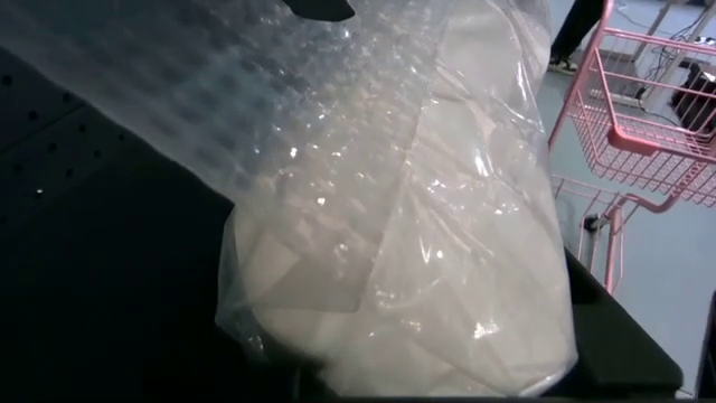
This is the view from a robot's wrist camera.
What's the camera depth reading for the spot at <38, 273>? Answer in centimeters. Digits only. 23.1
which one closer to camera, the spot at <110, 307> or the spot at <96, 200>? spot at <110, 307>
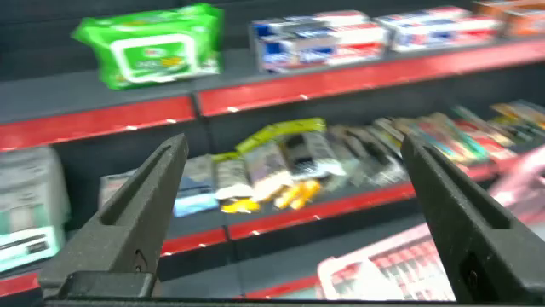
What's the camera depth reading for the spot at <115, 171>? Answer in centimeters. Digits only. 89.9
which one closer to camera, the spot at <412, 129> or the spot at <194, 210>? spot at <194, 210>
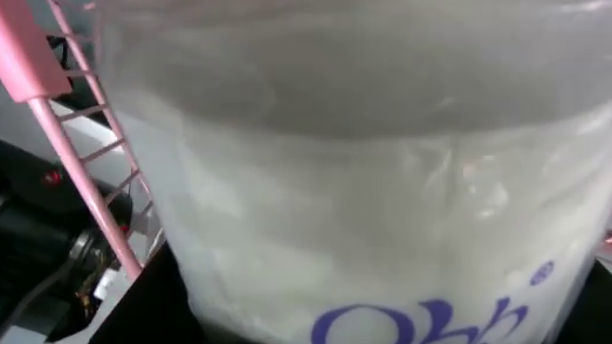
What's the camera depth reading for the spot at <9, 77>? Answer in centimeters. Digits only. 16.9
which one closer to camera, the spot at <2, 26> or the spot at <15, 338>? spot at <2, 26>
